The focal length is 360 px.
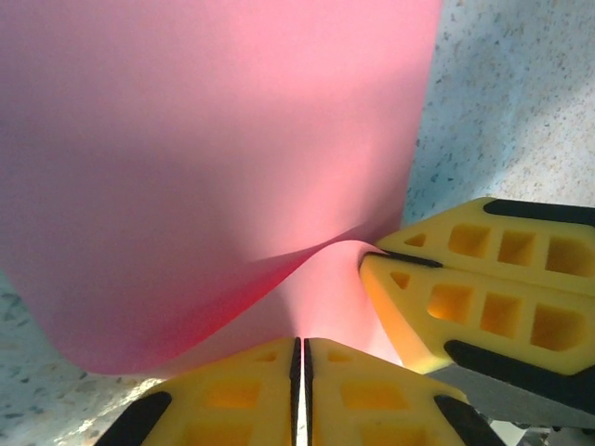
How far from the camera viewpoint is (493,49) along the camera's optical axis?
12.2 centimetres

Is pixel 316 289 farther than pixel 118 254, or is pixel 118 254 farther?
pixel 316 289

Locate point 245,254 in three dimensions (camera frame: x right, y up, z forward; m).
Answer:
(-0.012, -0.007, 0.085)

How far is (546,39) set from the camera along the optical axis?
0.473 feet

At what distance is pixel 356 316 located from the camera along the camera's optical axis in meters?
0.119

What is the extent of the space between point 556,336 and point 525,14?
110mm

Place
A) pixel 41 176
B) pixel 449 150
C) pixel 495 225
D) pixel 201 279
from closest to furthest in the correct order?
pixel 41 176 → pixel 201 279 → pixel 495 225 → pixel 449 150

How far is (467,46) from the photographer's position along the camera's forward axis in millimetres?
112

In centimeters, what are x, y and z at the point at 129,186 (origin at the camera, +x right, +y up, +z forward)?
(-3.0, 0.6, 6.4)

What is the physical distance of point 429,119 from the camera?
114mm

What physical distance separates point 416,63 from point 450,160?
0.045 m

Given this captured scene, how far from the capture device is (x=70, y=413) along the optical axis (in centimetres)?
7.4

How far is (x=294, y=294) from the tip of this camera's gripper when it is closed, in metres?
0.016

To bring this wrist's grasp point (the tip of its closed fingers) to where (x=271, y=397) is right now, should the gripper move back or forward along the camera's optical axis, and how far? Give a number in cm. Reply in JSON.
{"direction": "back", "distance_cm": 3.1}

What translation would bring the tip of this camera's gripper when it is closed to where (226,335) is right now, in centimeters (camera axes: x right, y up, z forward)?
(-1.8, 0.7, -0.6)

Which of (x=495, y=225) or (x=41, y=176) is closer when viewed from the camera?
(x=41, y=176)

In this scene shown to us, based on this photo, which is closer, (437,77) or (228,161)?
(228,161)

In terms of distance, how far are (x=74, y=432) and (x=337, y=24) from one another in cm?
10.4

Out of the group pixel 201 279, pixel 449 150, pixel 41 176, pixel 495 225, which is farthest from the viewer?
pixel 449 150

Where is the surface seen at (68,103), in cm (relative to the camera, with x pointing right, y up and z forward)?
(-3.4, 1.8, 5.3)

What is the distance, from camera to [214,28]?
62mm

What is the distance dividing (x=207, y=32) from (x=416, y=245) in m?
0.082

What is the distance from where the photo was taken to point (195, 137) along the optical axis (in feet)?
0.222

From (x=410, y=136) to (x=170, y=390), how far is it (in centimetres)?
9.3

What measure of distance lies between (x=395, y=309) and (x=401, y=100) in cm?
5.8

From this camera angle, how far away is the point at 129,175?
0.063 metres

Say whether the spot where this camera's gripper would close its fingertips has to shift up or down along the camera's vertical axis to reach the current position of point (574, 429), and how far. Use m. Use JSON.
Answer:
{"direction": "down", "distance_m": 0.028}
